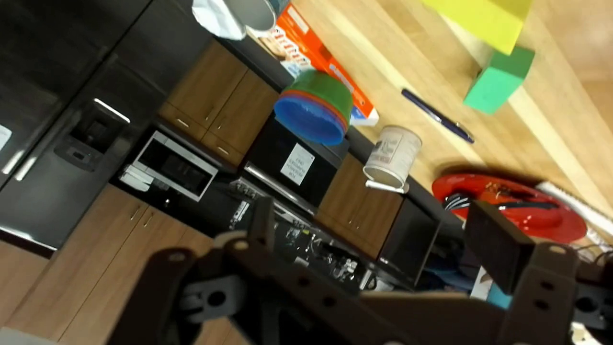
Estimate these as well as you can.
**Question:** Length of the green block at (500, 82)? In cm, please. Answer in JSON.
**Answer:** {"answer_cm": 8}

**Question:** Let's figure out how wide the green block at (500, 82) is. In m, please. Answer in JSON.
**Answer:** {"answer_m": 0.04}

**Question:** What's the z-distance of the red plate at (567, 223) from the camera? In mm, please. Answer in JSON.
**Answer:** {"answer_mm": 609}

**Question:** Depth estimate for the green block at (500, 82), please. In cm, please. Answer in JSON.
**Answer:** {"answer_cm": 36}

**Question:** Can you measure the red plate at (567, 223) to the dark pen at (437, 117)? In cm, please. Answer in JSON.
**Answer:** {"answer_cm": 32}

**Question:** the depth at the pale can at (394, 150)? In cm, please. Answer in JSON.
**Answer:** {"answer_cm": 59}

